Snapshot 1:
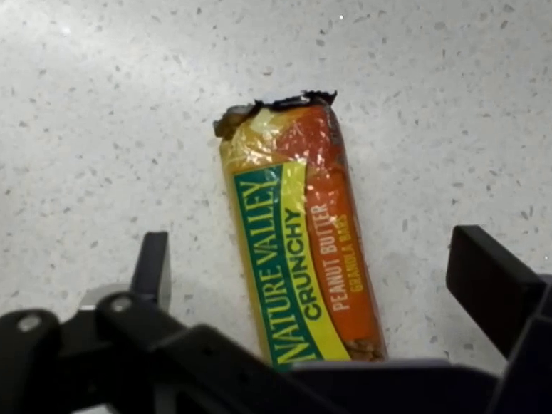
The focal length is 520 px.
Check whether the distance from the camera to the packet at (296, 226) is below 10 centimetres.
No
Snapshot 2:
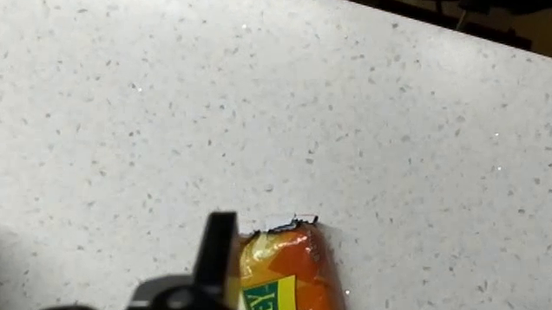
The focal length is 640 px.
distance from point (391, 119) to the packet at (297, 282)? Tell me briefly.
Looks like 9 centimetres.
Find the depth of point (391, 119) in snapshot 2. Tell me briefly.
It's about 30 centimetres away.
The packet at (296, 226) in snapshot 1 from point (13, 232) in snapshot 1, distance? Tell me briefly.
Somewhere around 11 centimetres.
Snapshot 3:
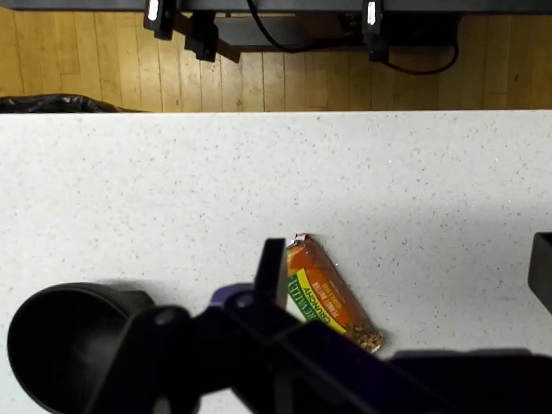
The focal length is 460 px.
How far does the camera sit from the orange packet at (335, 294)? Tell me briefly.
Around 38 centimetres.
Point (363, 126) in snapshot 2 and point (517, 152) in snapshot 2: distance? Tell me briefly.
I'd say 7 centimetres.
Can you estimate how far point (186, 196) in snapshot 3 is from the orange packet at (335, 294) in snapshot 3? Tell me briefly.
Close to 16 centimetres.
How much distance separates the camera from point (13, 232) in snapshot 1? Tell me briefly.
Looks like 19 centimetres.
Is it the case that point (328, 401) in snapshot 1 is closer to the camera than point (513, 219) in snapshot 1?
Yes
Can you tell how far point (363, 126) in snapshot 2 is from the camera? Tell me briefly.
It's 30 centimetres away.
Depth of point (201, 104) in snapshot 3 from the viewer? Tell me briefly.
Roughly 130 centimetres from the viewpoint.
